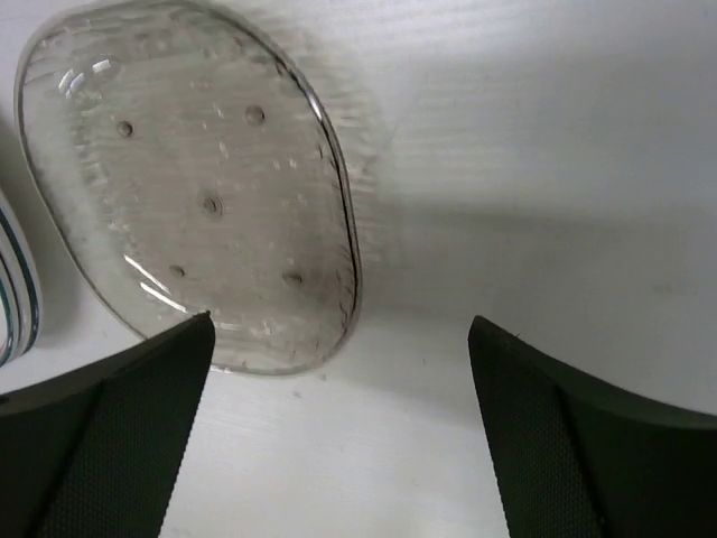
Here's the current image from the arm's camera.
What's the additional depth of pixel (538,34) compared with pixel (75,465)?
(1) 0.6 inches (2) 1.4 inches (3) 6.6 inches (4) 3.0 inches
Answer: (2) 1.4 inches
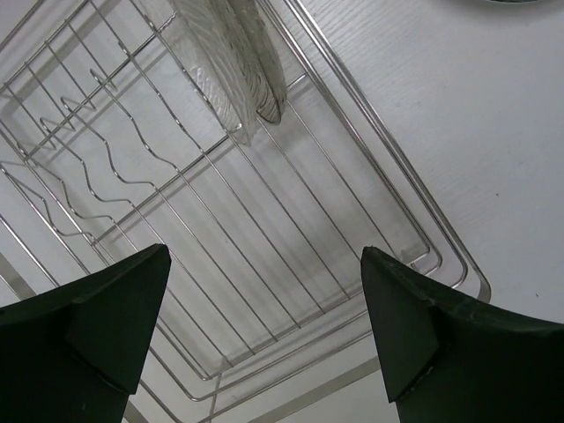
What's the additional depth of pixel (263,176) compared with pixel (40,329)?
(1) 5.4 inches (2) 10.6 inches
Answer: (2) 10.6 inches
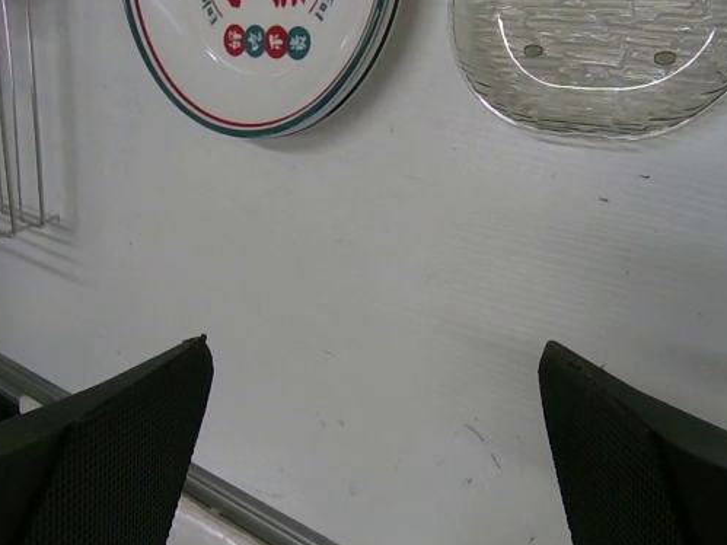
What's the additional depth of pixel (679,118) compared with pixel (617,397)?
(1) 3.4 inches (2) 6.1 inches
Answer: (2) 6.1 inches
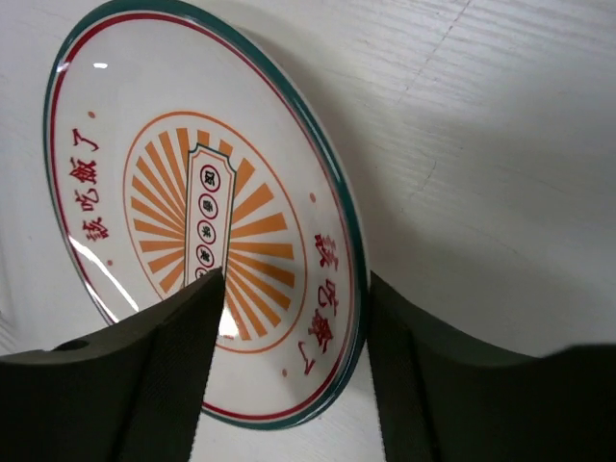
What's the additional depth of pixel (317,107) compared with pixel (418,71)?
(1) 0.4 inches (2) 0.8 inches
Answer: (2) 0.8 inches
